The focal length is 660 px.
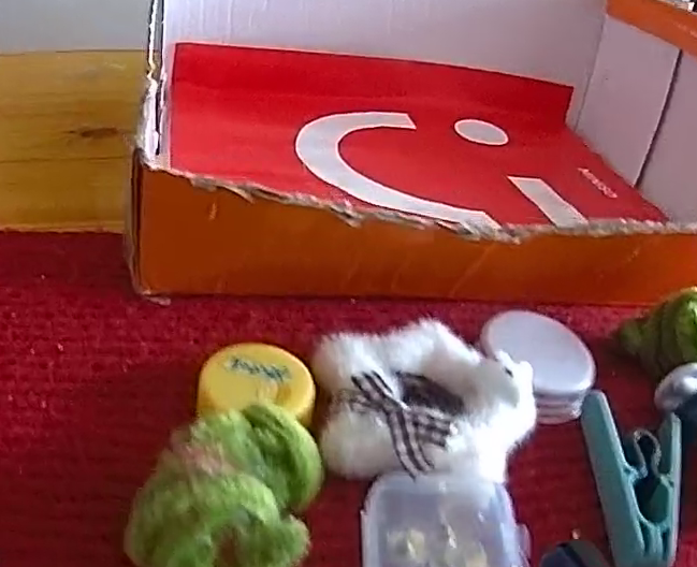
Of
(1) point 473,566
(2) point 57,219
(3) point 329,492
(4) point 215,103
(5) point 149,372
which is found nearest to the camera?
(1) point 473,566

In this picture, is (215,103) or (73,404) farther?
(215,103)

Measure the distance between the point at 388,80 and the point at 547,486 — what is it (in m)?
0.282

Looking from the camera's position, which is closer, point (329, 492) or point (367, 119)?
point (329, 492)

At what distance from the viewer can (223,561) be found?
0.114 metres

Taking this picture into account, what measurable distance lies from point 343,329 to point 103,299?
76 millimetres

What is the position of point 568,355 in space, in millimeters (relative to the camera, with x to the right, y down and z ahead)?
(69, 21, 198)

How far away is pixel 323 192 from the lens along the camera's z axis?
276 mm

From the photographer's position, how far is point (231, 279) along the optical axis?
0.664 feet

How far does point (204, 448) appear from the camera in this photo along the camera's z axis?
0.403ft

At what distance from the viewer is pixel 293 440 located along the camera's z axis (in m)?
0.136

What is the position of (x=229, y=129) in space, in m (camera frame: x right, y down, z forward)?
(-0.058, -0.078, 0.321)

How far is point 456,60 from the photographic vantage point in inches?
15.39

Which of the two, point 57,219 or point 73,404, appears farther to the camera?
point 57,219

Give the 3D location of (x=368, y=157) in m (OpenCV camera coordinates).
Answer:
(0.011, -0.062, 0.319)

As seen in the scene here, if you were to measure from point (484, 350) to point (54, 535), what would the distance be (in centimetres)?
13.1

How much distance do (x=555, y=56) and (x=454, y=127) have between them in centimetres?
9.4

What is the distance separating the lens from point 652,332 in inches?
8.36

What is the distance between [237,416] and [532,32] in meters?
0.347

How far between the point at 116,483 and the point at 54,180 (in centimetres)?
17.2

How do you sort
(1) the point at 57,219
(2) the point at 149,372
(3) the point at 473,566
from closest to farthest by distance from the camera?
1. (3) the point at 473,566
2. (2) the point at 149,372
3. (1) the point at 57,219

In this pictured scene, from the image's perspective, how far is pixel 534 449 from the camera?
0.178 metres

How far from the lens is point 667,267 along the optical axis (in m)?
0.227
